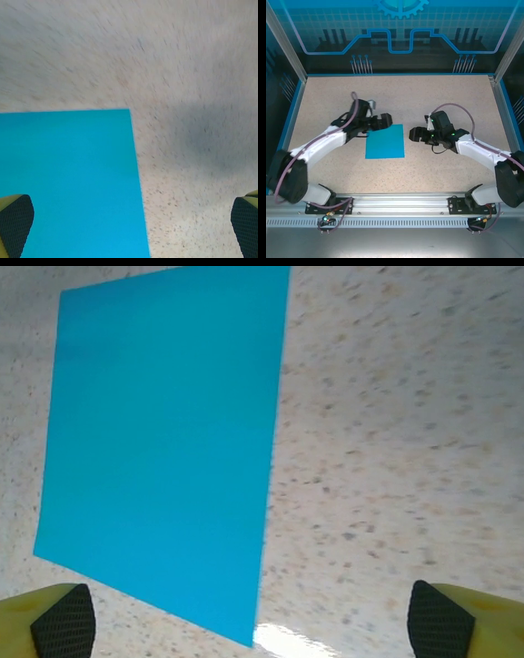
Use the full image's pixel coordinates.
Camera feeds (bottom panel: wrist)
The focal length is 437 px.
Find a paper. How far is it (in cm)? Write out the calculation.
Pixel: (166, 428)
Edges: (144, 600), (176, 268)
Apparent size = sqrt((176 - 144)**2 + (600 - 268)**2) = 334 px
Physical size ~ 18.8 cm
Distance from the camera = focal length * physical size / apparent size = 437 * 18.8 / 334 = 24.6 cm
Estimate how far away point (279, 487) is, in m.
0.199
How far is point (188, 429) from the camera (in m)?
0.232
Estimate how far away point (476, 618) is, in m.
0.070
